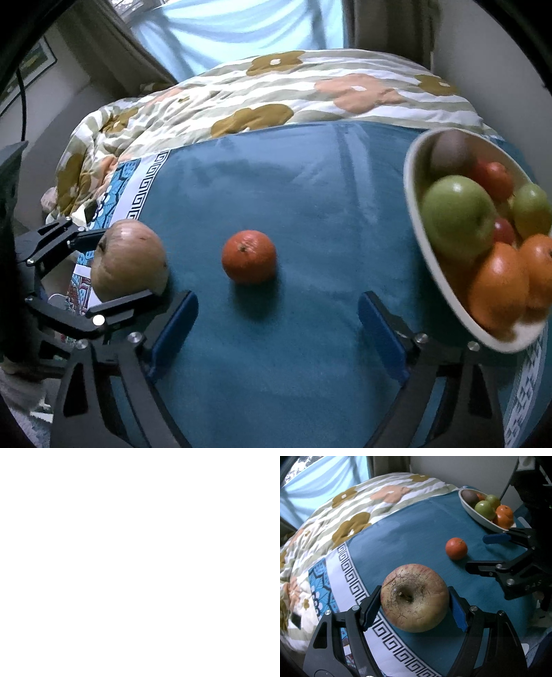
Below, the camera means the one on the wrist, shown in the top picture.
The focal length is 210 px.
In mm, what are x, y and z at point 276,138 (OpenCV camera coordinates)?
(0, -104, 211)

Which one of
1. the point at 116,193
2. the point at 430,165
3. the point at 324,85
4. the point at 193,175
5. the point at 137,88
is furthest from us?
the point at 137,88

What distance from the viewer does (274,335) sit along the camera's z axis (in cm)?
12.8

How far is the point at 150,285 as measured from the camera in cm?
12.8

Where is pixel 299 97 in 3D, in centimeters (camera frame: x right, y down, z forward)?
(7.1, -42.7, 55.0)

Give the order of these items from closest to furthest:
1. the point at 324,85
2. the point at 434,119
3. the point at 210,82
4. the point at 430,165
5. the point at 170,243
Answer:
the point at 430,165 < the point at 170,243 < the point at 434,119 < the point at 324,85 < the point at 210,82

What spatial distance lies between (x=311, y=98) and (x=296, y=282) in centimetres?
60.3

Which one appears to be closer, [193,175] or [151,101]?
[193,175]

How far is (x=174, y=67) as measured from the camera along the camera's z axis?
1.004 meters

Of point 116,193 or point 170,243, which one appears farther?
point 116,193

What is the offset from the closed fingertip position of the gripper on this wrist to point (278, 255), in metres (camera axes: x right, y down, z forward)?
(0.000, -0.022, 0.023)

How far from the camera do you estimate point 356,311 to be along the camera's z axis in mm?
123

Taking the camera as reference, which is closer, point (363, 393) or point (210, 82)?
point (363, 393)

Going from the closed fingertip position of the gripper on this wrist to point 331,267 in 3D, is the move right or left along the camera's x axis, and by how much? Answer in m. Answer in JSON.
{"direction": "right", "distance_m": 0.036}

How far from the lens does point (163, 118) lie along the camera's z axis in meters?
0.712

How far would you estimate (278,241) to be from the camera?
157 millimetres

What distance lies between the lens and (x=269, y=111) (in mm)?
542

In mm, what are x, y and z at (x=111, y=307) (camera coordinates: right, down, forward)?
(-103, 45, 96)

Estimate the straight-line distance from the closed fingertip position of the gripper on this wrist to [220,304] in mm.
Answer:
47

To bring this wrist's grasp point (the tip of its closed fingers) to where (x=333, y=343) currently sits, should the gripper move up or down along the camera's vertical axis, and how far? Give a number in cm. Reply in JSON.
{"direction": "down", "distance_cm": 3.1}

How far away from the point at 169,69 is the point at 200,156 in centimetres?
149.5

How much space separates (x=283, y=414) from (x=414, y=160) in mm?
198

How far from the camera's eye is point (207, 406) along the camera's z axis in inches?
4.33

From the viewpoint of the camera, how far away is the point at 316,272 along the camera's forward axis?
0.461 ft

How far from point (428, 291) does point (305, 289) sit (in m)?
0.088

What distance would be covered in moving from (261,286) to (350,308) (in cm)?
6.2

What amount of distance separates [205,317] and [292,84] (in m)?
0.759
